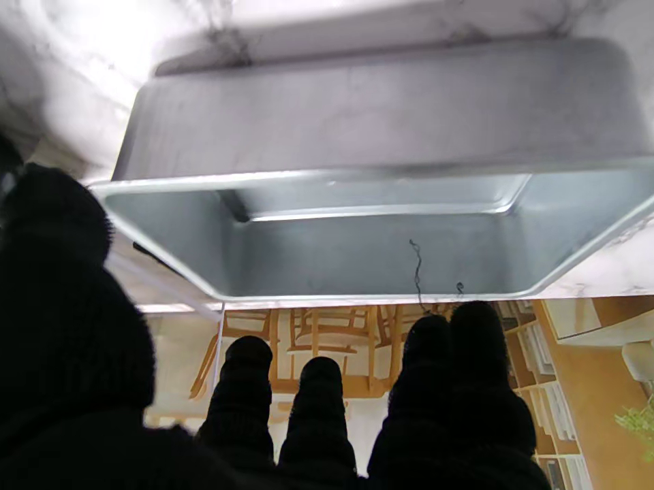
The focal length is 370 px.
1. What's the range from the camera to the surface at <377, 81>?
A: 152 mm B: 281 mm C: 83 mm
A: 152 mm
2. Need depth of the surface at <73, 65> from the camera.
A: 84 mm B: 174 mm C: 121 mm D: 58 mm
B: 174 mm
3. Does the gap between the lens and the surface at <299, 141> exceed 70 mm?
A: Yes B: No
A: Yes
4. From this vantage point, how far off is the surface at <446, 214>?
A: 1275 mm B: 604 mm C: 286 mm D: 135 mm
C: 286 mm
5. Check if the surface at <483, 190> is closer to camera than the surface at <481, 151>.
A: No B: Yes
A: No
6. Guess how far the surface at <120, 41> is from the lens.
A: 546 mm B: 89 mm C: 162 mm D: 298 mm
C: 162 mm
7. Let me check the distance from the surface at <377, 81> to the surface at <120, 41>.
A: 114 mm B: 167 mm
A: 114 mm
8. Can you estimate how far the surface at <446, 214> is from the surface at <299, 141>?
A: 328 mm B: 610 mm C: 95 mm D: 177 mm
D: 177 mm
